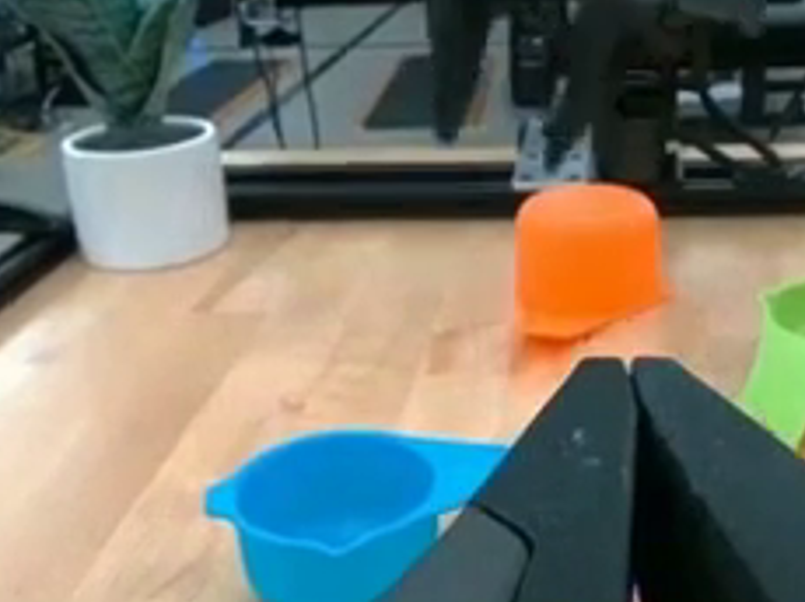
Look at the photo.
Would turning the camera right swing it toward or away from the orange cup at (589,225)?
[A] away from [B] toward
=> [B] toward
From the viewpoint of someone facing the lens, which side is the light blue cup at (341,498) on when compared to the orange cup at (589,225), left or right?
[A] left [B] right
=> [B] right
